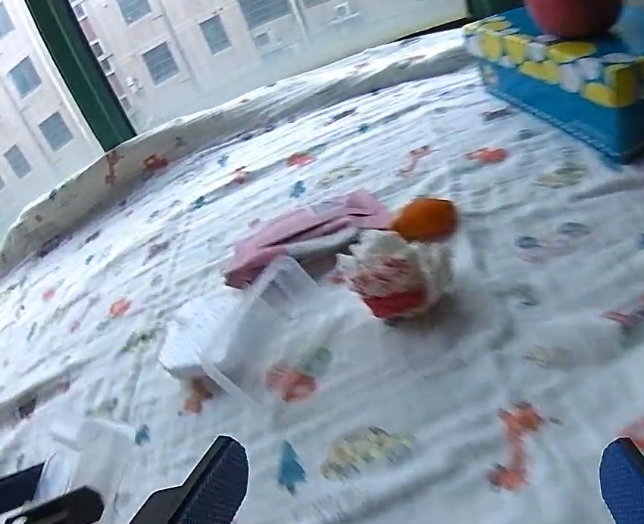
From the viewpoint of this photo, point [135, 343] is 38 centimeters away.
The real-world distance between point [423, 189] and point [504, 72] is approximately 16 centimeters.
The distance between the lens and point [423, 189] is 37 centimeters.
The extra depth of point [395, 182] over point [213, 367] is 11 centimeters.
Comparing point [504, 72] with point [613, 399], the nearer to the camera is point [613, 399].
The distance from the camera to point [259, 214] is 45 centimeters.
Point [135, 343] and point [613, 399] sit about 36 centimeters from each other.
